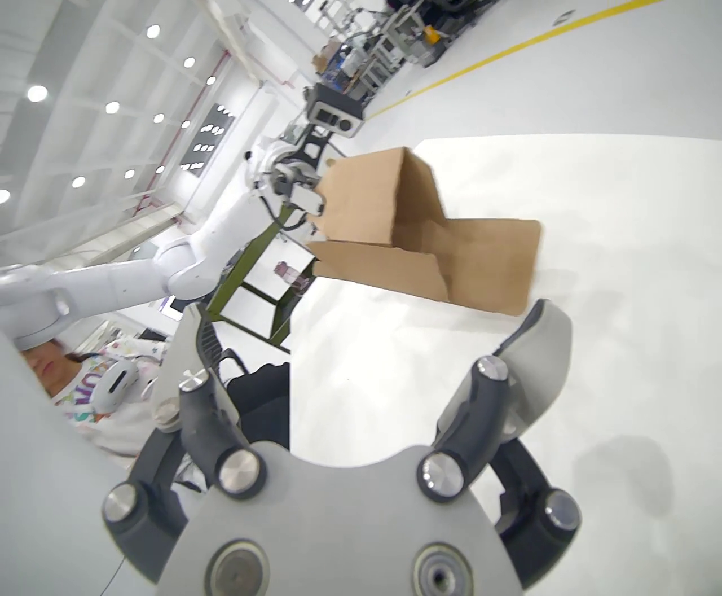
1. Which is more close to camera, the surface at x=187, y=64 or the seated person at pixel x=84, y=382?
seated person at pixel x=84, y=382
